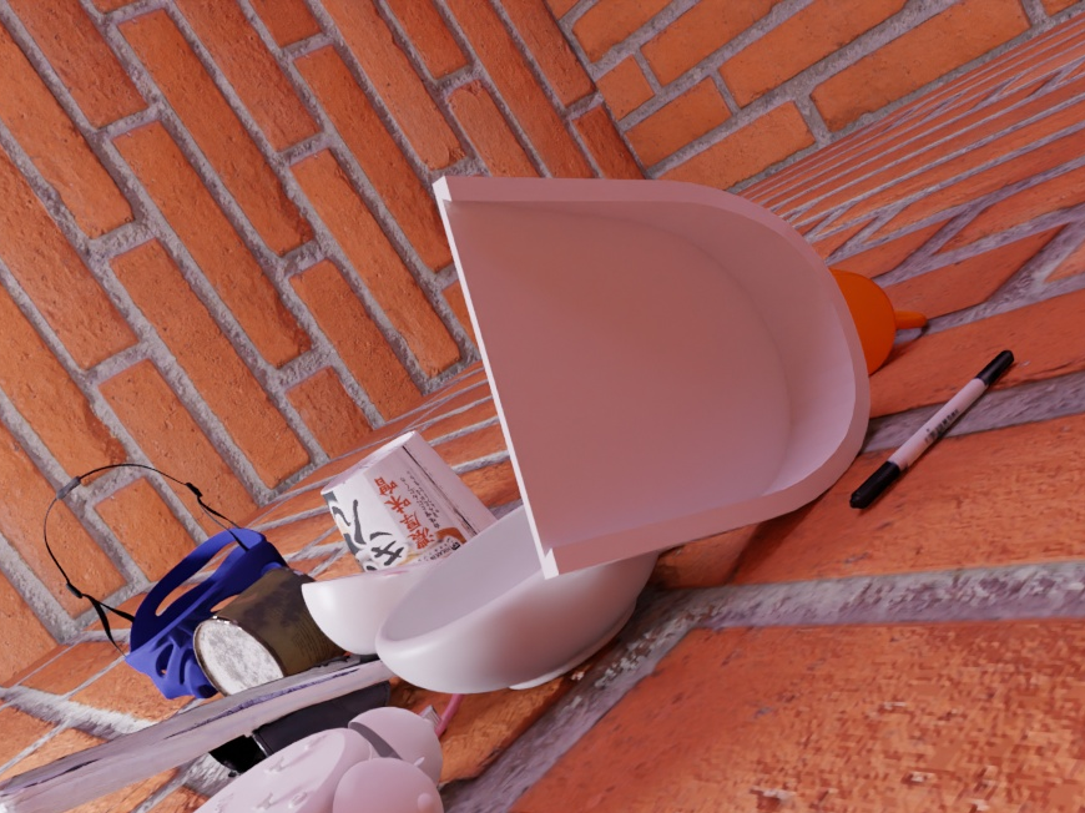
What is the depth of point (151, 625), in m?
0.909
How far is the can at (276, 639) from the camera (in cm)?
87.8
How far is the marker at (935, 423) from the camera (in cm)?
61.2
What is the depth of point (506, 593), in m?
0.598
